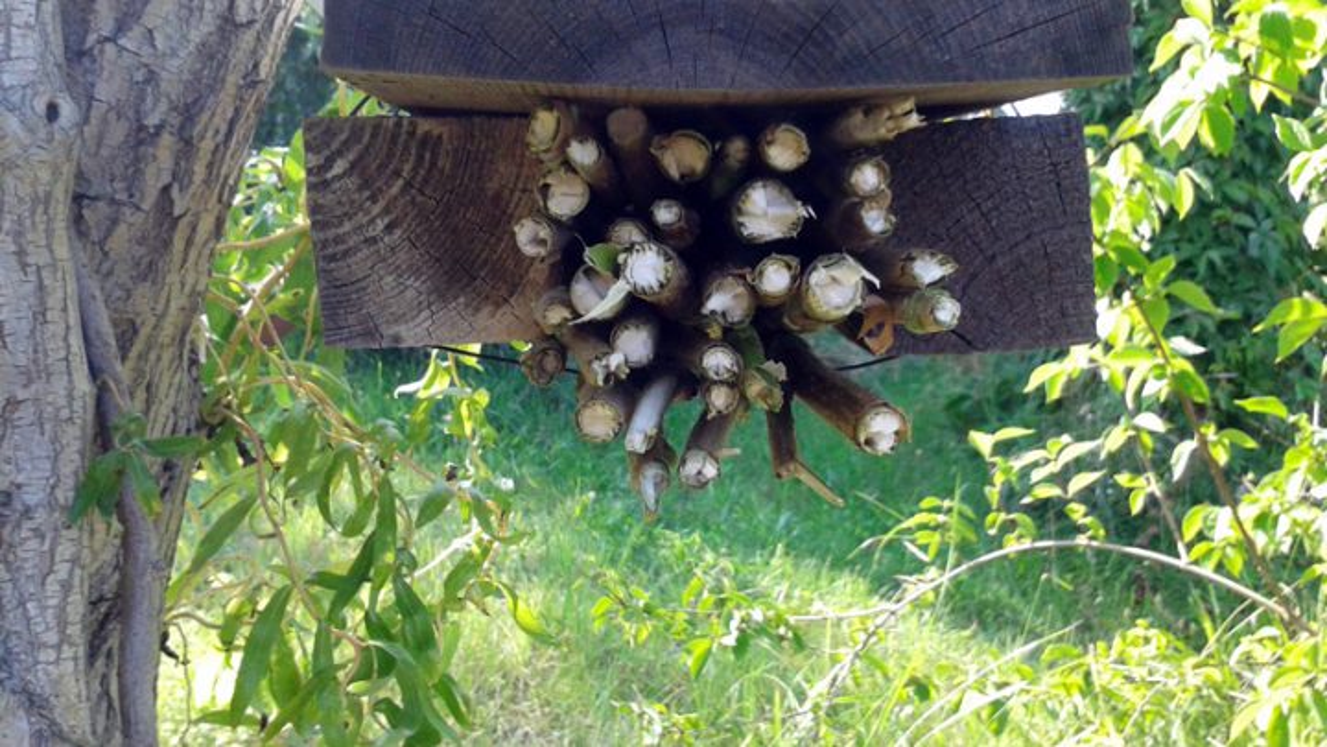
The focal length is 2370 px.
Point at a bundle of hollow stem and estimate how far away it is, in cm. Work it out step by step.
Pixel: (723, 281)
Edge pixels: (516, 244), (959, 303)
Size in pixels = √((959 - 516)² + (303 - 244)²) = 447 px
True size ≈ 11.9 cm
Distance = focal length × true size / size in pixels = 2370 × 11.9 / 447 = 63.1 cm
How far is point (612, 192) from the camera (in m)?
0.644
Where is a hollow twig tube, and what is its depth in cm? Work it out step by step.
Pixel: (841, 399)
Edge pixels: (771, 342), (896, 445)
Size in pixels = √((896 - 771)² + (445 - 342)²) = 162 px
True size ≈ 4.4 cm
Distance = focal length × true size / size in pixels = 2370 × 4.4 / 162 = 64.4 cm
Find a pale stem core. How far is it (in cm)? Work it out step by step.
Pixel: (769, 213)
Edge pixels: (736, 211), (813, 214)
Size in pixels = √((813 - 736)² + (214 - 211)²) = 77 px
True size ≈ 2.0 cm
Distance = focal length × true size / size in pixels = 2370 × 2.0 / 77 = 61.6 cm
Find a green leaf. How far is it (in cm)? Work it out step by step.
Pixel: (258, 652)
Edge pixels: (233, 722), (282, 587)
Size in pixels = √((282 - 233)² + (722 - 587)²) = 144 px
True size ≈ 4.4 cm
Distance = focal length × true size / size in pixels = 2370 × 4.4 / 144 = 72.4 cm
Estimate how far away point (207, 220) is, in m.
0.686
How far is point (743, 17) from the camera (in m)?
0.600
